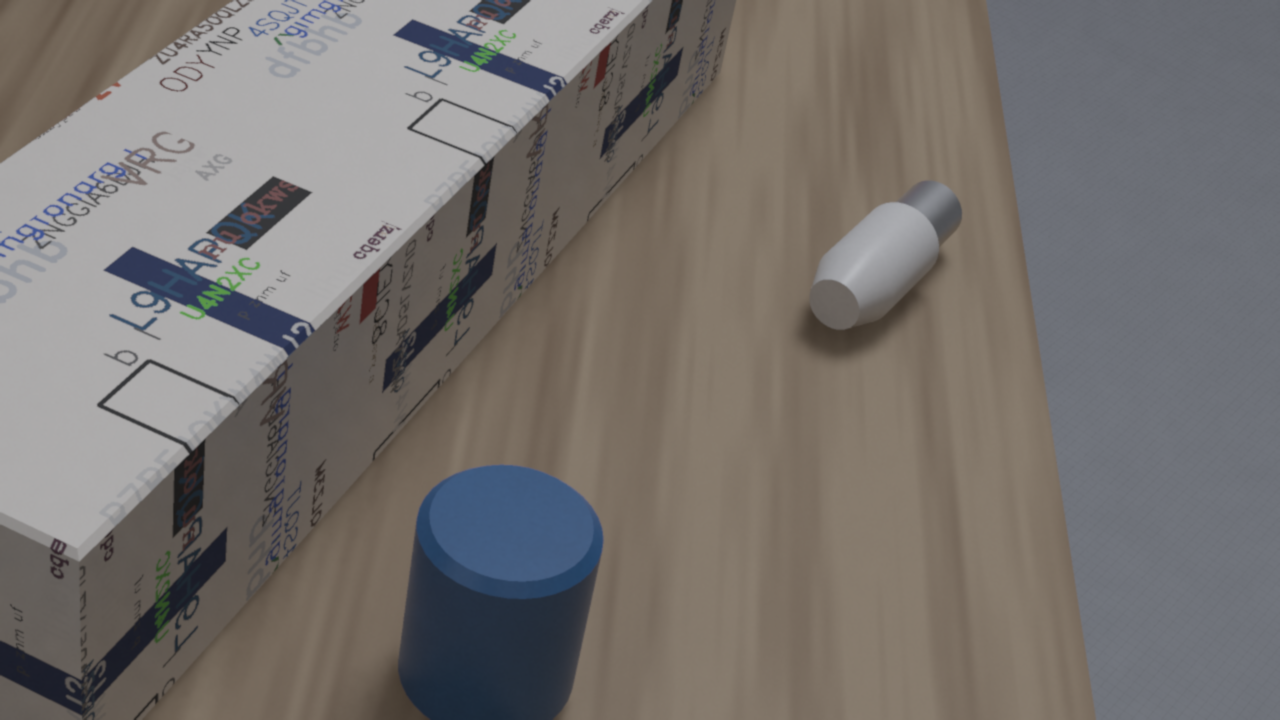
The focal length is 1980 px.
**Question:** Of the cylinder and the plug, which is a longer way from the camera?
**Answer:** The plug

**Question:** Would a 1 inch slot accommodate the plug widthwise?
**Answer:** Yes

